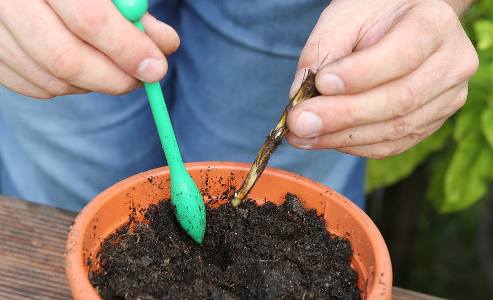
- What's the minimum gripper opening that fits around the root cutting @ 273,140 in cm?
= 0.9
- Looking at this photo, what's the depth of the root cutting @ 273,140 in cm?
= 41.7
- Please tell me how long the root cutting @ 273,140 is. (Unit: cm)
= 9.6
